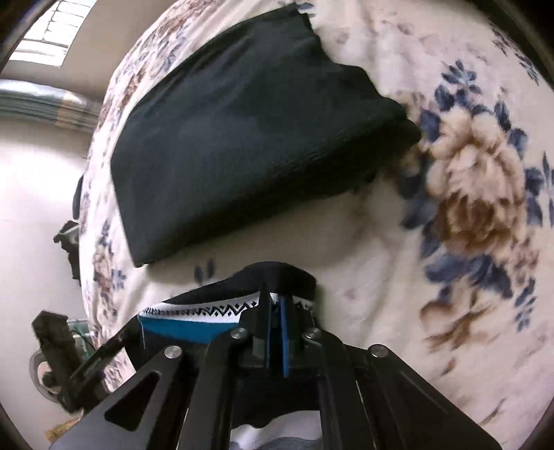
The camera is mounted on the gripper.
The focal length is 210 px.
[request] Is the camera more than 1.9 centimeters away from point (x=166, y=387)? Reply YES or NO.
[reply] YES.
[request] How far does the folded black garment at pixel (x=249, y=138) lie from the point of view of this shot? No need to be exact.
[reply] 13 centimeters.
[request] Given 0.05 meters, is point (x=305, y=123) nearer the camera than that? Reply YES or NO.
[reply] NO.
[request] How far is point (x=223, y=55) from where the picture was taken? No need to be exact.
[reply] 16 centimeters.
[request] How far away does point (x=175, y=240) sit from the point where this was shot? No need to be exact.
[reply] 17 centimeters.
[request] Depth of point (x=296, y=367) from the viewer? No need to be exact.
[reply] 6 centimeters.
